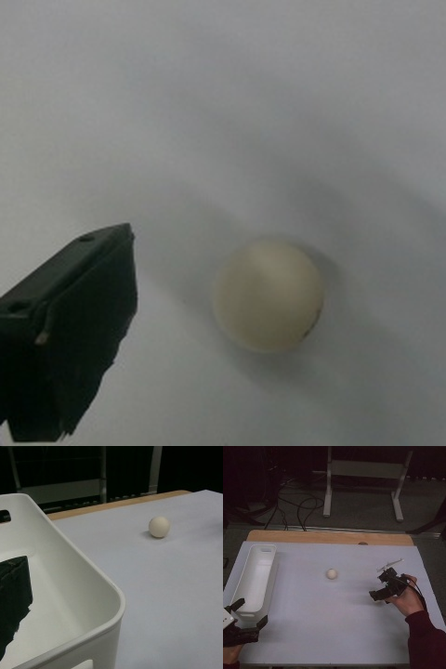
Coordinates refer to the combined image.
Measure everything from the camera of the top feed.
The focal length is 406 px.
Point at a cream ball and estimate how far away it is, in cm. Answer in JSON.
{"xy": [268, 296], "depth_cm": 13.1}
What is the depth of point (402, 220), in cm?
17.6
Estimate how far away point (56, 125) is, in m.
0.176
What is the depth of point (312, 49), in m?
0.191
